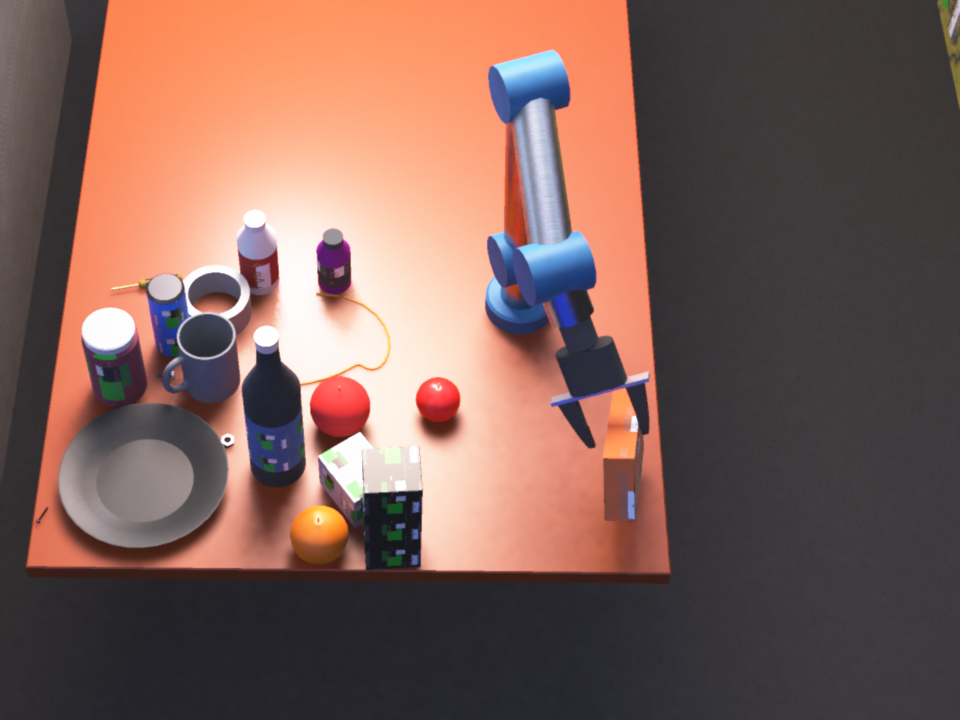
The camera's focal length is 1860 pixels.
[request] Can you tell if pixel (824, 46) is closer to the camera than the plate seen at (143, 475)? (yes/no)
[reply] no
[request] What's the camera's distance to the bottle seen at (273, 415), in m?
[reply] Somewhere near 2.4 m.
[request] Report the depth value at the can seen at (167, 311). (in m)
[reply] Roughly 2.6 m from the viewpoint.
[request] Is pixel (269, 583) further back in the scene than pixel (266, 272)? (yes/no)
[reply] yes
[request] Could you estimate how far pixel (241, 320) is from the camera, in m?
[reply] It's about 2.7 m away.
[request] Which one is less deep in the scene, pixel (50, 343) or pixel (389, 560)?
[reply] Pixel (389, 560) sits closer.
